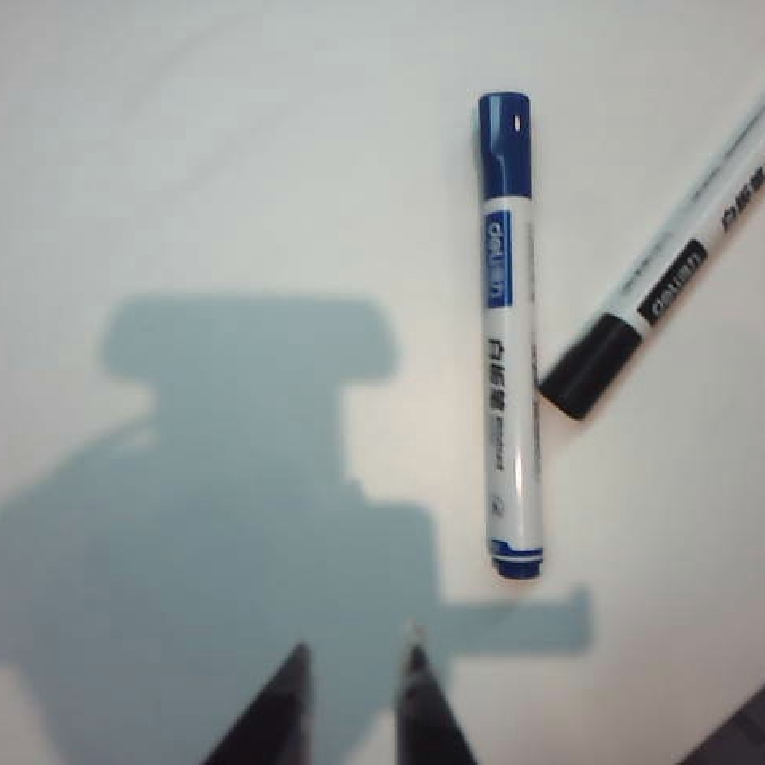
For a straight-on approach to the blue cap at pixel (502,110), shift the end effector 3.0 cm right and 4.6 cm up.
Aligning the TCP with the blue marker at pixel (509,333) requires a shift to the right.
Counting only the direction the gripper points, the blue marker at pixel (509,333) is ahead of the jaw tips by 13.1 cm.
For the fingertips to be even with the blue cap at pixel (502,110), the arm must advance 16.5 cm.
